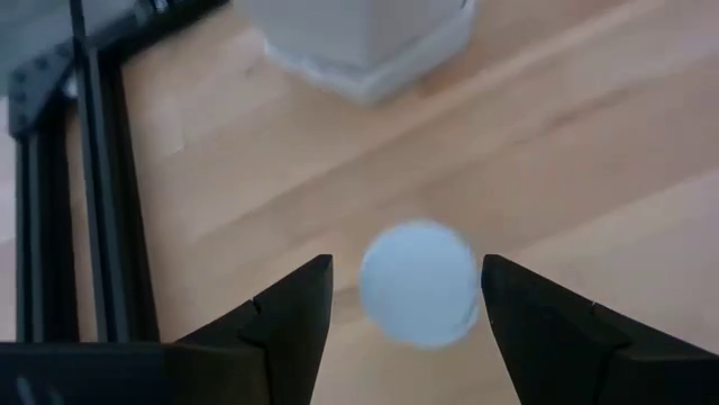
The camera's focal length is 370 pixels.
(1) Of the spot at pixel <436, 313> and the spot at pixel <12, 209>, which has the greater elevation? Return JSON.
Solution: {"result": "spot at pixel <436, 313>"}
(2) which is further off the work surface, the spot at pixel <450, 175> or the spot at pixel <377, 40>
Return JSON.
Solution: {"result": "spot at pixel <377, 40>"}
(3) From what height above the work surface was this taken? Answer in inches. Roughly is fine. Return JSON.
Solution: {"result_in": 7}
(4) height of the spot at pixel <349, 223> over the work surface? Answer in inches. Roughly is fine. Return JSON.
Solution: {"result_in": 0}
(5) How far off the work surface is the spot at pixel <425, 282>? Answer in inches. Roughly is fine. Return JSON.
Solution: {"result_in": 3}
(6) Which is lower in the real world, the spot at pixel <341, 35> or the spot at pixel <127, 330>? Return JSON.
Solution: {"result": "spot at pixel <127, 330>"}
